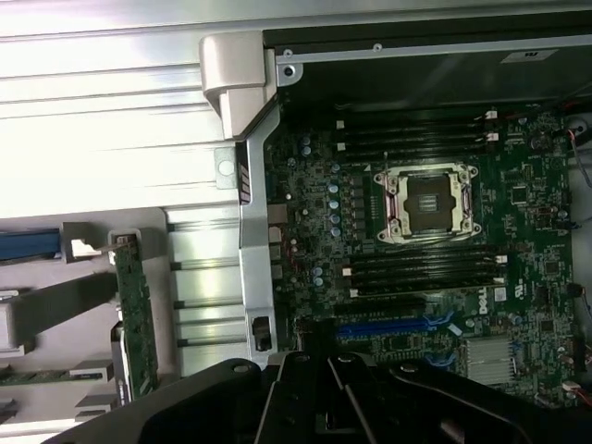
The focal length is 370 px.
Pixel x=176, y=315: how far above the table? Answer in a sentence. Its height is 0.0 cm.
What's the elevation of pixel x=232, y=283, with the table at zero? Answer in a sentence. It's 0.0 cm up.
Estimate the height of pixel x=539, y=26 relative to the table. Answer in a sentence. Its height is 15.8 cm.
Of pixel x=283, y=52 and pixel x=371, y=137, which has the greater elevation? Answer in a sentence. Pixel x=283, y=52 is higher.
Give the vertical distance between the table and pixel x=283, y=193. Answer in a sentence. It's 1.5 cm up.
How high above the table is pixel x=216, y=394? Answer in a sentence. Its height is 27.7 cm.
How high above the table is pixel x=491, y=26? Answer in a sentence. It's 15.9 cm up.
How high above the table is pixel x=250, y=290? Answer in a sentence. Its height is 16.4 cm.
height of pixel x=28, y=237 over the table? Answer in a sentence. Its height is 8.1 cm.
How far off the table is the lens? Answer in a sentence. The camera is at 36.6 cm.
